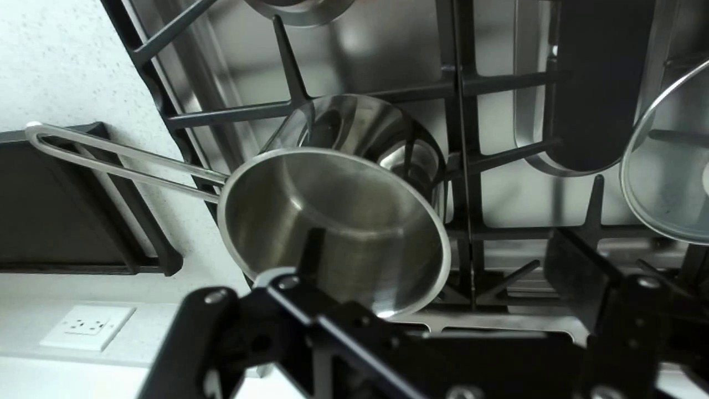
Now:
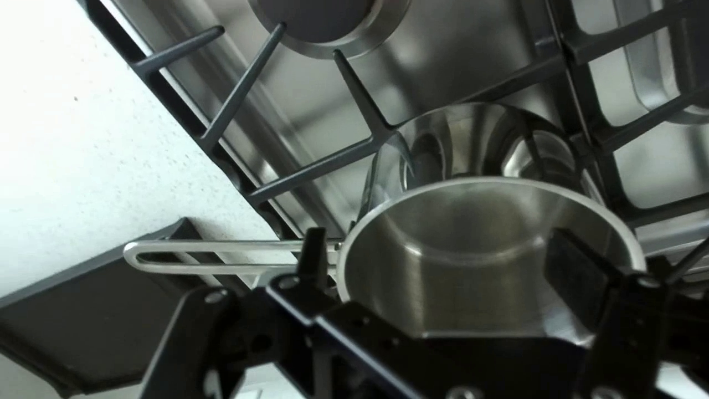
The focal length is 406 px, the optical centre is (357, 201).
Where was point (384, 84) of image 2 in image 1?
[321, 59]
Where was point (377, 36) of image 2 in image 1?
[327, 15]
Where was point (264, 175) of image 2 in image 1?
[189, 106]
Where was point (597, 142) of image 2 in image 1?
[467, 162]
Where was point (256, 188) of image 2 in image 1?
[176, 114]
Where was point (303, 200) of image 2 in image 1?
[220, 140]
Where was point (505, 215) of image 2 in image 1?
[386, 201]
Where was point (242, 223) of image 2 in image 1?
[157, 145]
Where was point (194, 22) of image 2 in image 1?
out of view
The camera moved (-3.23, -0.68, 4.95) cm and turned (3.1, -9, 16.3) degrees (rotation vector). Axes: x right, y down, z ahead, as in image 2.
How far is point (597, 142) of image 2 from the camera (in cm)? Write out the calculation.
Match in image 1: (467, 162)
Lens distortion: small
Corrected for the turn = (467, 162) rotated by (-3.1, 9, -16.3) degrees = (524, 142)
Disparity in x = 524 − 597 = -73 px
Pixels from centre = 524 − 357 = 167 px
Depth = (focal length × move right − pixels from centre × move ahead) / disparity = (406 × (-3.23) − 167 × 4.95) / (-73) = (-1311.38 − 826.65) / (-73) = -2138.03 / (-73) = 29.3 cm
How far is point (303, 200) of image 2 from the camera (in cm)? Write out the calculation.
Match in image 1: (220, 140)
Lens distortion: small
Corrected for the turn = (220, 140) rotated by (-3.1, 9, -16.3) degrees = (280, 194)
Disparity in x = 280 − 303 = -23 px
Pixels from centre = 280 − 357 = -77 px
Depth = (focal length × move right − pixels from centre × move ahead) / disparity = (406 × (-3.23) − (-77) × 4.95) / (-23) = (-1311.38 − (-381.15)) / (-23) = -930.23 / (-23) = 40.4 cm
